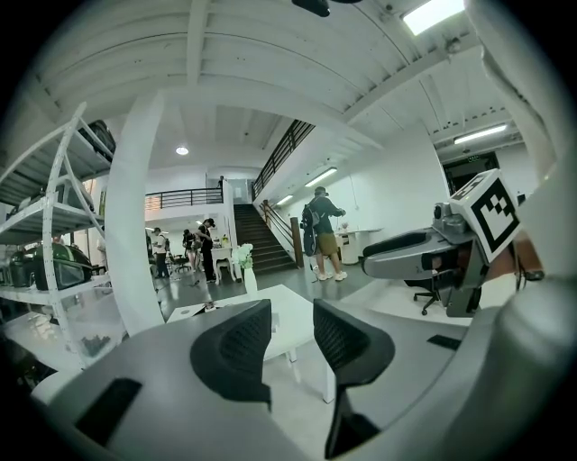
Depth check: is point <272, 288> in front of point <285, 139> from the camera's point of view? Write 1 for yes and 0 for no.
1
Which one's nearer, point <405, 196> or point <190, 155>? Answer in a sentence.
Point <405, 196> is in front.
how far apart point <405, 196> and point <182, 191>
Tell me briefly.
Roughly 7.69 m in a straight line.
